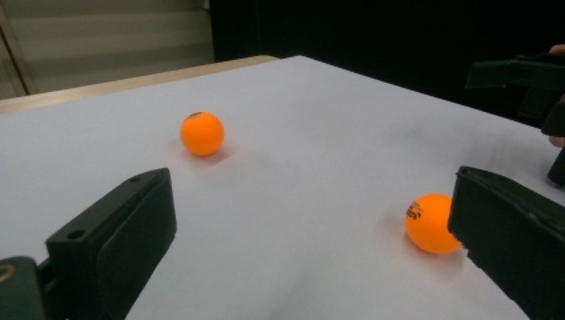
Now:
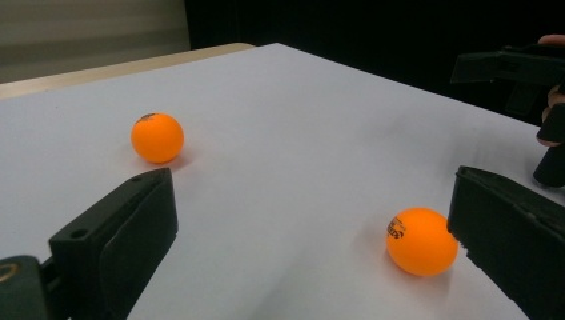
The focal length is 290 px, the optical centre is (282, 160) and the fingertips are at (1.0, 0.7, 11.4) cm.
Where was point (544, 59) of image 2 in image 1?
[555, 67]
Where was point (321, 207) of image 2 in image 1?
[346, 196]
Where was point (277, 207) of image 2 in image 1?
[306, 195]
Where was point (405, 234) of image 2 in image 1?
[422, 215]
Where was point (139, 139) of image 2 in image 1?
[187, 134]
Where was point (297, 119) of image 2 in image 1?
[321, 122]
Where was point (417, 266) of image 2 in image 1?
[433, 244]
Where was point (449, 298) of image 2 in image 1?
[462, 275]
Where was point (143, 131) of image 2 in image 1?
[191, 127]
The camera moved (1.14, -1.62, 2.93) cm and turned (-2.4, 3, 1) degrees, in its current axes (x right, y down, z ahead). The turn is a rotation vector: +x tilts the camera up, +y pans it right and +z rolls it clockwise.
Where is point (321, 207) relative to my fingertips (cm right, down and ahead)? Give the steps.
Match in image 1: (346, 196)
Lens distortion: small
Without the rotation = (346, 196) rotated by (2.4, -3, -1) degrees = (331, 182)
Disparity in y = 182 - 207 = -25 px
Pixels from centre = 182 - 160 = 22 px
Depth = (focal length * move down - pixels from centre * move ahead) / disparity = (290 * (-1.62) - 22 * 2.93) / (-25) = (-469.8 - 64.46) / (-25) = -534.26 / (-25) = 21.4 cm
Right of the camera = (x - centre x) * depth / focal length = (321 - 282) * 21.4 / 290 = 2.9 cm
Down from the camera = (y - centre y) * depth / focal length = (207 - 160) * 21.4 / 290 = 3.5 cm
From the fingertips = (right, down, depth) - fingertips = (2.9, 3.5, 21.4) - (1.0, 0.7, 11.4) = (1.9, 2.8, 10.0) cm
Between the fingers? no
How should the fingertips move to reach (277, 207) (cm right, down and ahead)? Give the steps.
Match in image 1: (306, 195)
Lens distortion: small
Without the rotation = (306, 195) rotated by (2.4, -3, -1) degrees = (291, 182)
Disparity in y = 182 - 207 = -25 px
Pixels from centre = 182 - 160 = 22 px
Depth = (focal length * move down - pixels from centre * move ahead) / disparity = (290 * (-1.62) - 22 * 2.93) / (-25) = (-469.8 - 64.46) / (-25) = -534.26 / (-25) = 21.4 cm
Right of the camera = (x - centre x) * depth / focal length = (277 - 282) * 21.4 / 290 = -0.4 cm
Down from the camera = (y - centre y) * depth / focal length = (207 - 160) * 21.4 / 290 = 3.5 cm
From the fingertips = (right, down, depth) - fingertips = (-0.4, 3.5, 21.4) - (1.0, 0.7, 11.4) = (-1.4, 2.8, 10.0) cm
Between the fingers? no
